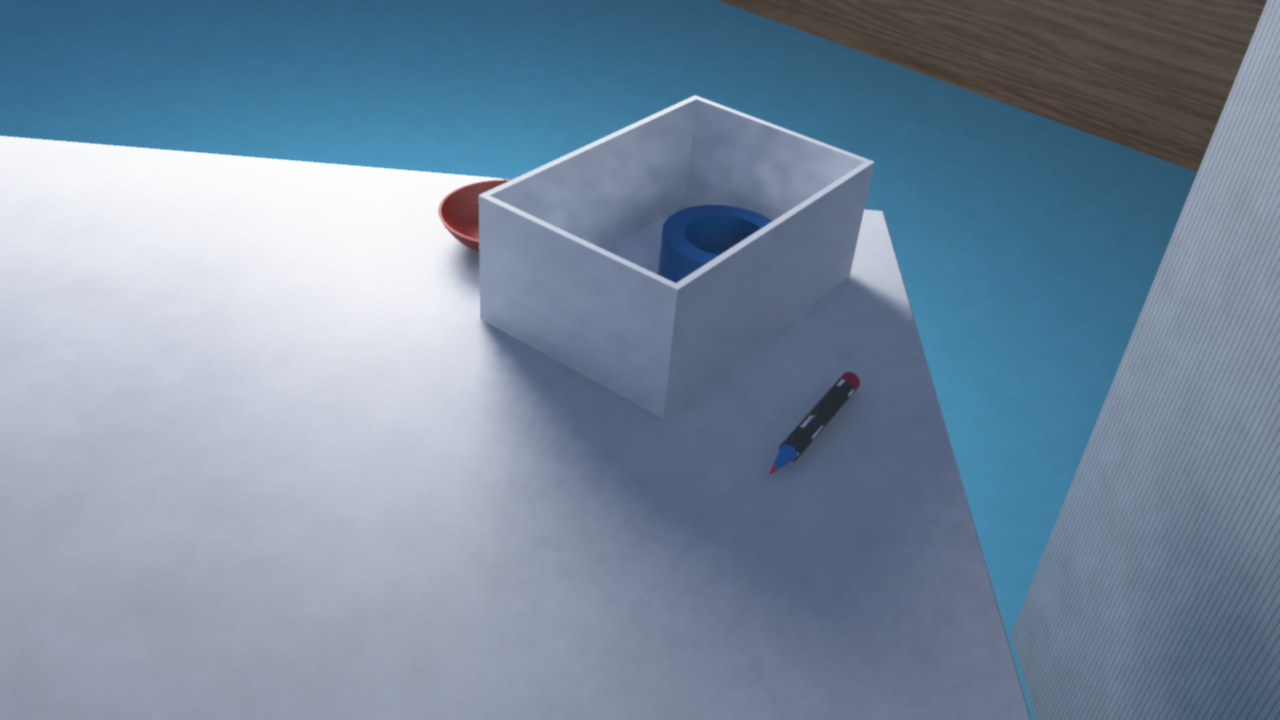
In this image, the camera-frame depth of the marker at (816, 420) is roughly 86.6 cm.
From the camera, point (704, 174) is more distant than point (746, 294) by 22.2 cm.
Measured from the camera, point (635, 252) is 107.7 cm away.
